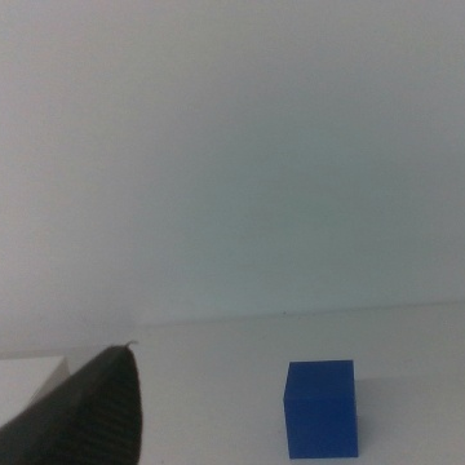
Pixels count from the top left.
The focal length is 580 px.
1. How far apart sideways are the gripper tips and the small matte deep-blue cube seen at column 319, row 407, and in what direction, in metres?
Something like 0.012 metres to the right.
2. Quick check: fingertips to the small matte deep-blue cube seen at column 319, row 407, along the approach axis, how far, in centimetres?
Looks like 24.1 centimetres.
